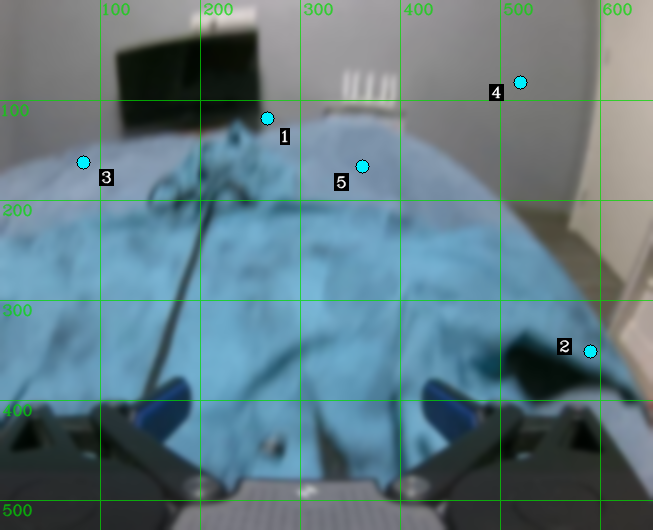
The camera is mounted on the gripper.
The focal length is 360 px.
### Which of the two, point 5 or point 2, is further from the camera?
point 5

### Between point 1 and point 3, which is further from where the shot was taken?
point 1

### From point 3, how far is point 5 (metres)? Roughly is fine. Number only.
0.8

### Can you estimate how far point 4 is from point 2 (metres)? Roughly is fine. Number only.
2.4

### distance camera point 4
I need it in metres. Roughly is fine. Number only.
1.9

